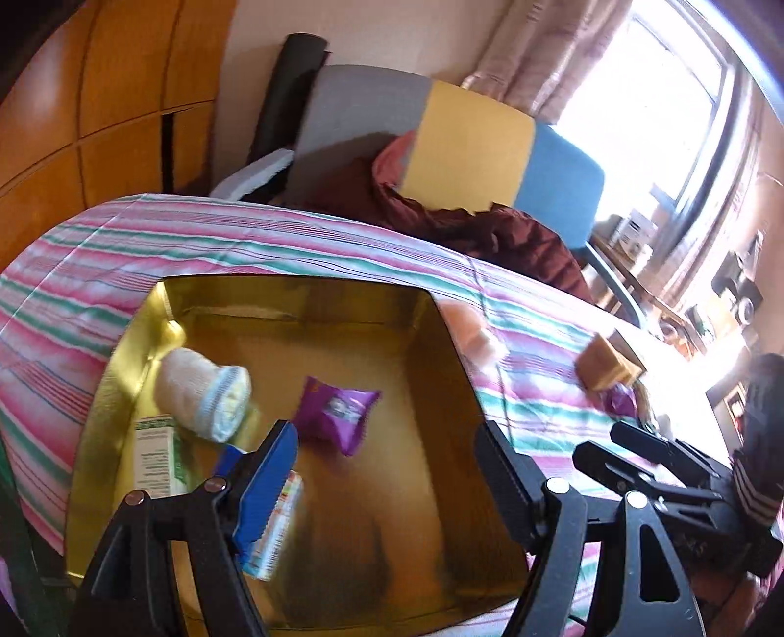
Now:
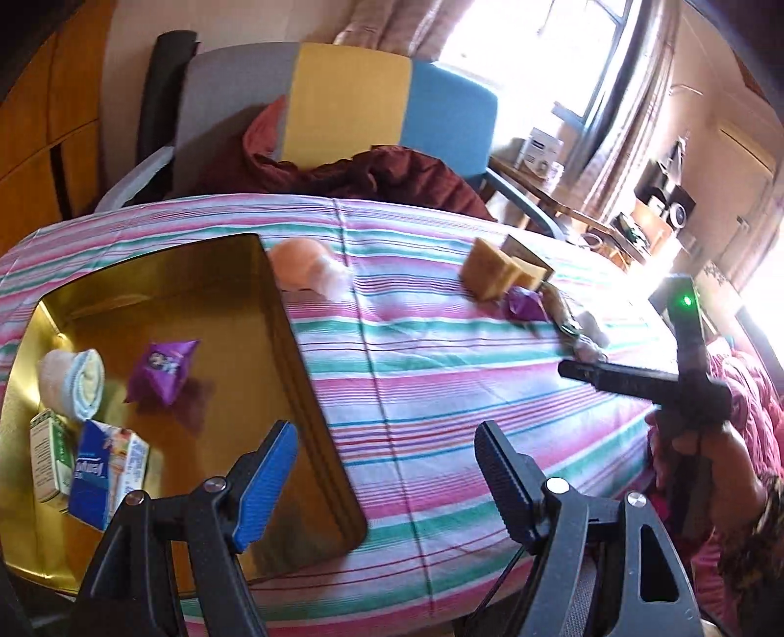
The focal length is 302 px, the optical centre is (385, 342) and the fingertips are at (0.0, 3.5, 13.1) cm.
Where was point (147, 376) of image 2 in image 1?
[325, 420]
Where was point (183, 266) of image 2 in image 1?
[340, 300]
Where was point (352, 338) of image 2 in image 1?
[497, 412]
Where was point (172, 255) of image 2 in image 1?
[333, 285]
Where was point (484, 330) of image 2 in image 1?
[591, 421]
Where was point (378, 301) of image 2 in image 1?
[515, 379]
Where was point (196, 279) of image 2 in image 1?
[349, 315]
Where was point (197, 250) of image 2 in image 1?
[361, 289]
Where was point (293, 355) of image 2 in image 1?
[476, 426]
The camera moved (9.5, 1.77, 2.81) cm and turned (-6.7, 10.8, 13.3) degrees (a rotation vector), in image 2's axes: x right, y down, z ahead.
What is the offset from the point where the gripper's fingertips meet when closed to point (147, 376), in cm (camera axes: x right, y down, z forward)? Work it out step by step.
Same point in image 1: (325, 420)
Lens distortion: too large to triangulate
Depth ≈ 15.3 cm
Right of the camera ≈ -15.7 cm
Down from the camera ≈ 2.3 cm
Offset = (right, down, depth) - fingertips = (-15.7, 2.3, 15.3) - (0.0, 3.5, 13.1) = (-15.7, -1.2, 2.2) cm
Between the fingers? no
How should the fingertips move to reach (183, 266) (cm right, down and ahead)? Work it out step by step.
Same point in image 1: (340, 300)
Lens distortion: too large to triangulate
Depth ≈ 24.4 cm
Right of the camera ≈ -20.0 cm
Down from the camera ≈ -7.5 cm
Offset = (right, down, depth) - fingertips = (-20.0, -7.5, 24.4) - (0.0, 3.5, 13.1) = (-20.0, -11.0, 11.3) cm
Between the fingers? no
